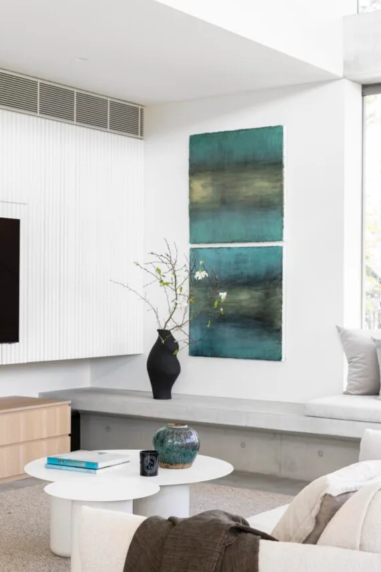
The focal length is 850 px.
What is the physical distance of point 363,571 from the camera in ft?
6.34

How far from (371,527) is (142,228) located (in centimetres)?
526

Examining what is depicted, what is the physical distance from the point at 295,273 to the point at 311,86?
138 centimetres

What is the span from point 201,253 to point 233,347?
0.79 m

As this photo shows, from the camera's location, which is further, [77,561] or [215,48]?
[215,48]

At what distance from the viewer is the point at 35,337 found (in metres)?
6.29

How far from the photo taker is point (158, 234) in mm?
7044

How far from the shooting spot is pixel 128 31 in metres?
5.08

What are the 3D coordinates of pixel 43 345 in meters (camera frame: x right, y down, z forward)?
(-1.10, 0.44, 6.36)

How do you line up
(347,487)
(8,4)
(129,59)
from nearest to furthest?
1. (347,487)
2. (8,4)
3. (129,59)

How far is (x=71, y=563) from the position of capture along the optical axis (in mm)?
3764

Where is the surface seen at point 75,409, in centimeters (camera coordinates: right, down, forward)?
(-90, 96, 665)

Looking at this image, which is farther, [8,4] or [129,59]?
[129,59]

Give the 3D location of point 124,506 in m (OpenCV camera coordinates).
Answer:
(-0.29, 0.96, 3.72)

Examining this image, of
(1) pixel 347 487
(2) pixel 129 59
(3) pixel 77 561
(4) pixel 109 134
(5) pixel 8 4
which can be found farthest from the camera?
(4) pixel 109 134

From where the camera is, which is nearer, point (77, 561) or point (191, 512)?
point (77, 561)

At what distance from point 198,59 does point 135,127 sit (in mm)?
1504

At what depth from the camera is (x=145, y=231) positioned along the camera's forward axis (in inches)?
280

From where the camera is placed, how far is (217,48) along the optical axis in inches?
213

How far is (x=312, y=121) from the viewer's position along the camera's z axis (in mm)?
6267

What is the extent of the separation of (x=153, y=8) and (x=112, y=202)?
7.90 ft

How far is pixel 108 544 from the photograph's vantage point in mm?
2291

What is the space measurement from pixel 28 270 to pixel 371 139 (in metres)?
2.71
